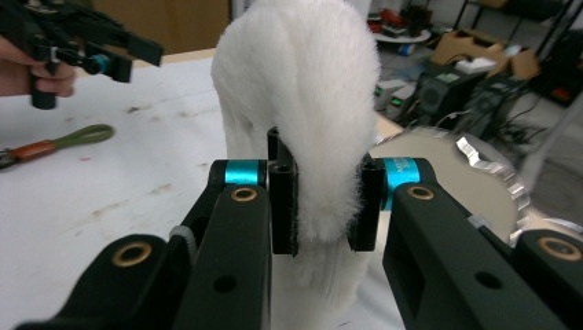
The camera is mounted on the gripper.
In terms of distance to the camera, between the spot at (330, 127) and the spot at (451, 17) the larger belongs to the spot at (451, 17).
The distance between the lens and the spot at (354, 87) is 9.5 cm.
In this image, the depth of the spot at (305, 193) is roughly 9.3 cm.
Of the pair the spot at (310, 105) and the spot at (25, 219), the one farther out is the spot at (25, 219).
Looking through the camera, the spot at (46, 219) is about 27.9 cm away.
